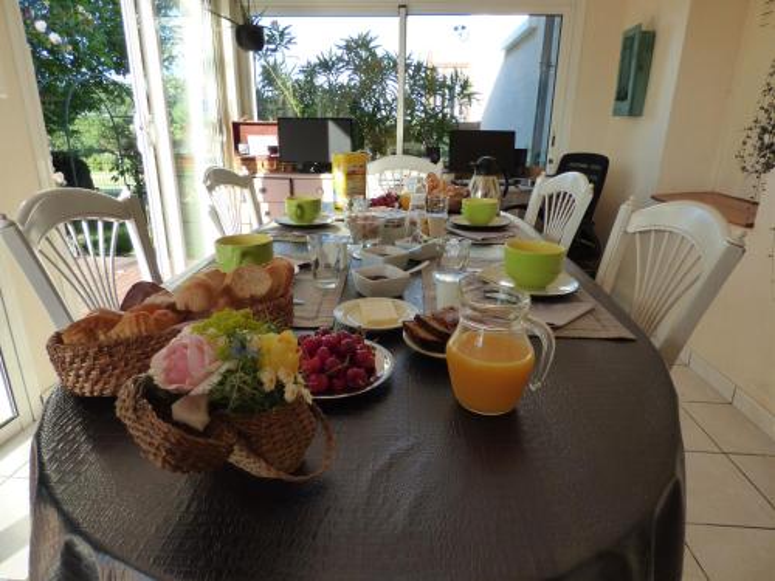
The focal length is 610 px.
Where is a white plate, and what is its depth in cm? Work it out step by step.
Pixel: (551, 290)
Endpoints: (479, 273), (577, 288)
Size in pixels = √((577 - 479)² + (288 - 273)²) = 99 px
Physical size ≈ 20.9 cm
Distance from the camera = focal length × physical size / size in pixels = 610 × 20.9 / 99 = 128.8 cm
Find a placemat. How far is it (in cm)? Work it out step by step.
Pixel: (571, 330)
Endpoints: (423, 279), (634, 336)
Size in pixels = √((634 - 423)² + (336 - 279)²) = 219 px
Physical size ≈ 39.0 cm
Distance from the camera = focal length × physical size / size in pixels = 610 × 39.0 / 219 = 108.6 cm
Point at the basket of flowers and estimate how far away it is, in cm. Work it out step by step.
Pixel: (227, 402)
Endpoints: (123, 389), (324, 417)
Size in pixels = √((324 - 123)² + (417 - 389)²) = 203 px
Physical size ≈ 20.4 cm
Distance from the camera = focal length × physical size / size in pixels = 610 × 20.4 / 203 = 61.3 cm
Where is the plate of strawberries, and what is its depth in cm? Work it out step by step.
Pixel: (343, 364)
Endpoints: (301, 360), (392, 367)
Size in pixels = √((392 - 301)² + (367 - 360)²) = 91 px
Physical size ≈ 12.7 cm
Distance from the camera = focal length × physical size / size in pixels = 610 × 12.7 / 91 = 85.1 cm
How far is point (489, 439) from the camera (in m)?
0.757
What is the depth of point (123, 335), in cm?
78.6
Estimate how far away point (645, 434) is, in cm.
77.0
